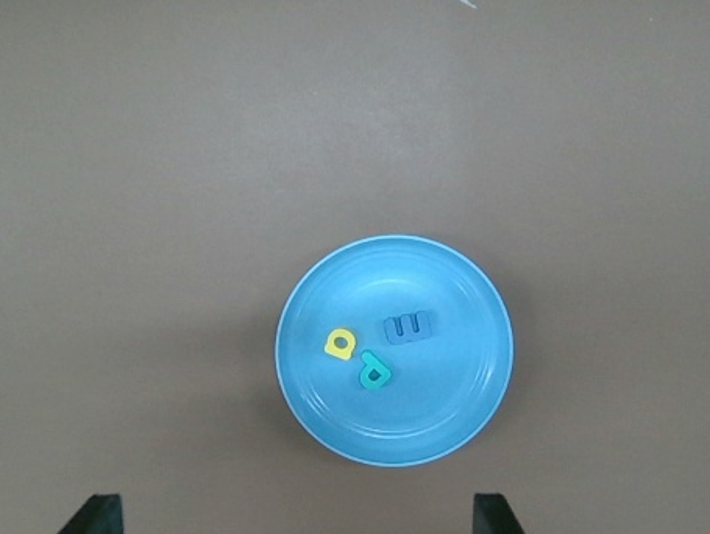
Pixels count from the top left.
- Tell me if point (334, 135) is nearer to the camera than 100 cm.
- yes
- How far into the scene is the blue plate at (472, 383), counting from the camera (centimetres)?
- Around 51.7 cm.
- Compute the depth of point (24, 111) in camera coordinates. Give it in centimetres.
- It's about 50.0 cm away.
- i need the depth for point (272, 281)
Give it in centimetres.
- I'd say 51.8 cm.
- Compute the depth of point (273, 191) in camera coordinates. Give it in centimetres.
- Maybe 51.1 cm.
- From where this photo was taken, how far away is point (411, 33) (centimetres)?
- 50.1 cm.
